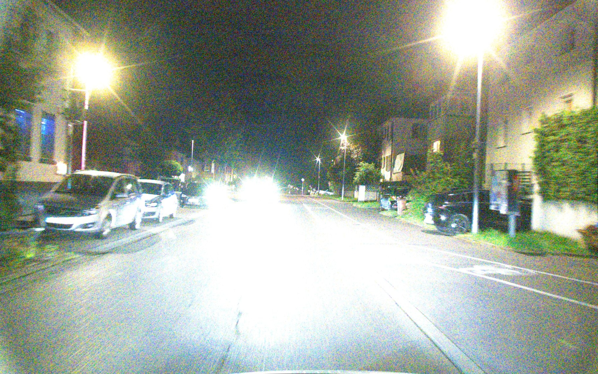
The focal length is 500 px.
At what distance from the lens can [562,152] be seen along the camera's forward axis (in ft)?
48.5

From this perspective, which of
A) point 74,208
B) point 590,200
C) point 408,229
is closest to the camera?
point 74,208

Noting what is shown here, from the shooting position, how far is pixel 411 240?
14363 mm

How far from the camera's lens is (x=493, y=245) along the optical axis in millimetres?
13191

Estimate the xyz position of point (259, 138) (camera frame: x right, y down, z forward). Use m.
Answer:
(-6.90, -6.76, 78.04)

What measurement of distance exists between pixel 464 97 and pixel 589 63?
15.7 metres

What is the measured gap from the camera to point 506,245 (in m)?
12.7

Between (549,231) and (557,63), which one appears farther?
(557,63)

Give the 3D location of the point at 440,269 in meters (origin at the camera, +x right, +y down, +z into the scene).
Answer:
(2.46, 1.47, 9.09)

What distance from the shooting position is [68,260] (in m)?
9.45

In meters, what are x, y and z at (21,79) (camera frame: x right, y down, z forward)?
(-5.12, -1.81, 9.12)

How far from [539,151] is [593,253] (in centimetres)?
488

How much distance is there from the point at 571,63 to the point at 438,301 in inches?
575

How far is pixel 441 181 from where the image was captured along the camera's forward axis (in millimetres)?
21776

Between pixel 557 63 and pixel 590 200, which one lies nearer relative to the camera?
pixel 590 200

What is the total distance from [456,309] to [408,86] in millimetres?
47451

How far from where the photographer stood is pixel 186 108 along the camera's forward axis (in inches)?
1466

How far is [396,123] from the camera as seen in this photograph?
4729cm

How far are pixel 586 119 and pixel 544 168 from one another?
210 cm

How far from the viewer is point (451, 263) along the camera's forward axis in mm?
9836

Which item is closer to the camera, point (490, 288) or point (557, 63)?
point (490, 288)

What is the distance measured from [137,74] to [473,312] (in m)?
36.3

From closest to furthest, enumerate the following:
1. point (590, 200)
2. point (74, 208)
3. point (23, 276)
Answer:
point (23, 276) < point (74, 208) < point (590, 200)
